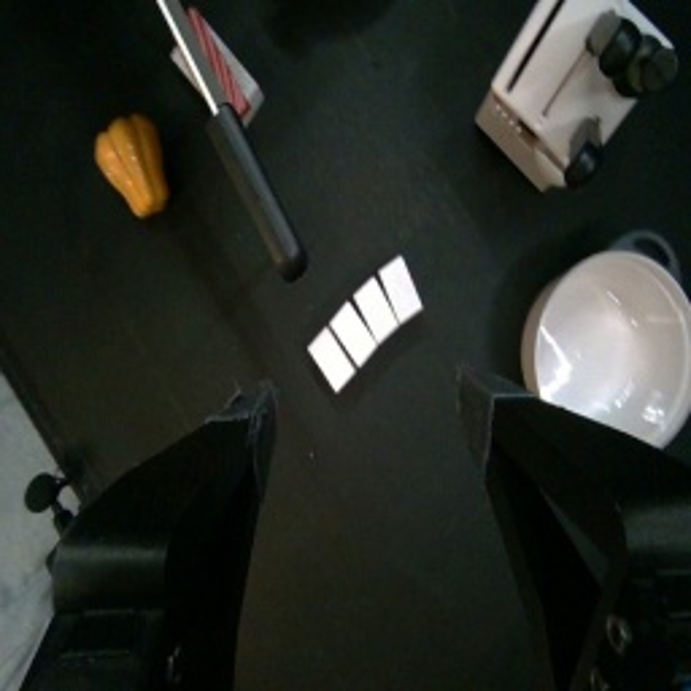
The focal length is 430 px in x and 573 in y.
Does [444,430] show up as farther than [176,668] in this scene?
Yes

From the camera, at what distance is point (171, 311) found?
1.344 ft

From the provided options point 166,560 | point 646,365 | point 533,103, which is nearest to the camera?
point 166,560

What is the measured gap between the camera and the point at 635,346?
1.138 feet

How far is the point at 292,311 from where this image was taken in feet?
1.30

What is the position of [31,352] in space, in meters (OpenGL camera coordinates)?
(-0.321, -0.007, -0.426)

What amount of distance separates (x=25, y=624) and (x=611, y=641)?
49.1cm

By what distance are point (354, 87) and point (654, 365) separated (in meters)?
0.31

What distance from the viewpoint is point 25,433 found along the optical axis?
42.5cm

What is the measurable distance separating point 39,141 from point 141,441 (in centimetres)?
25.0

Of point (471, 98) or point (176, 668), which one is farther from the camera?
point (471, 98)

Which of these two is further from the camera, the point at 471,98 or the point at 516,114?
the point at 471,98

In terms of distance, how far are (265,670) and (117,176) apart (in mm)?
369

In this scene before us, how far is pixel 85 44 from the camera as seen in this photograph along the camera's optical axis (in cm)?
41.6

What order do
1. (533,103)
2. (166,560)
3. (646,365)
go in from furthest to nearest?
(646,365)
(533,103)
(166,560)

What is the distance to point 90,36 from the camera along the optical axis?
415 millimetres

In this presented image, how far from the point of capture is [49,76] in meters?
0.42

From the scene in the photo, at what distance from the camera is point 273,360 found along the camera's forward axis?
0.40 metres

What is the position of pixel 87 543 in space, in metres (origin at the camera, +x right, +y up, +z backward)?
(-0.044, -0.026, -0.071)

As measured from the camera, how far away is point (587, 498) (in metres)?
0.08

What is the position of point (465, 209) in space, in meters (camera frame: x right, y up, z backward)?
(0.105, 0.089, -0.377)

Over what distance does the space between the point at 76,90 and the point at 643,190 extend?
21.01 inches

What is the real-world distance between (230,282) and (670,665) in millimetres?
384
